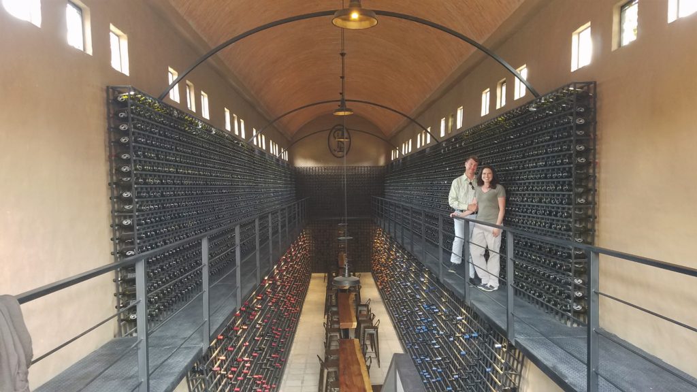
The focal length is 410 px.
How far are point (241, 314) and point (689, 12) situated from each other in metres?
5.06

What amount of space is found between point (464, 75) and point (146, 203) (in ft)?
20.8

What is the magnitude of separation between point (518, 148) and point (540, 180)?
802 mm

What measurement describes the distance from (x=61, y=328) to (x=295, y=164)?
17106mm

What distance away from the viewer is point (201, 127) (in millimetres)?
6207

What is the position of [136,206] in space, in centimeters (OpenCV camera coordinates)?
(-199, 10, 389)

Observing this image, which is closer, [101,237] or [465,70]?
[101,237]

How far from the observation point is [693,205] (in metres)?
2.77

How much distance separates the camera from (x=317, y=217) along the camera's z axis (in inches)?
682

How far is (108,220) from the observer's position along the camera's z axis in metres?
3.79

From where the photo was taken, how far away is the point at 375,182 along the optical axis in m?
19.6

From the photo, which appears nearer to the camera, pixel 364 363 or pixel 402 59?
pixel 364 363

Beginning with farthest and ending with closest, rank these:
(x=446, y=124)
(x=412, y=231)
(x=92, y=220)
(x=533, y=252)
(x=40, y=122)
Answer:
1. (x=446, y=124)
2. (x=412, y=231)
3. (x=533, y=252)
4. (x=92, y=220)
5. (x=40, y=122)

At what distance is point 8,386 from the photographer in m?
1.38

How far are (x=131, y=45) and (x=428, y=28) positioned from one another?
5.20m

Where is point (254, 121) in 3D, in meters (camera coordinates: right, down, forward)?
(-2.64, -2.09, 11.63)

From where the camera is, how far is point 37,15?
301 centimetres

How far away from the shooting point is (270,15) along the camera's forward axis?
7.61 meters

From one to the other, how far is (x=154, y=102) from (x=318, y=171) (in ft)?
49.7

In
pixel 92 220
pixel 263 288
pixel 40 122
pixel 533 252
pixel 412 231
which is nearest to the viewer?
pixel 40 122

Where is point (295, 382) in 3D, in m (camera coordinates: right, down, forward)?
(-1.01, 3.58, 7.93)

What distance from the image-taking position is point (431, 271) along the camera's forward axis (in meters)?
5.96

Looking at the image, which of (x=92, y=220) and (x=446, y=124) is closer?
(x=92, y=220)
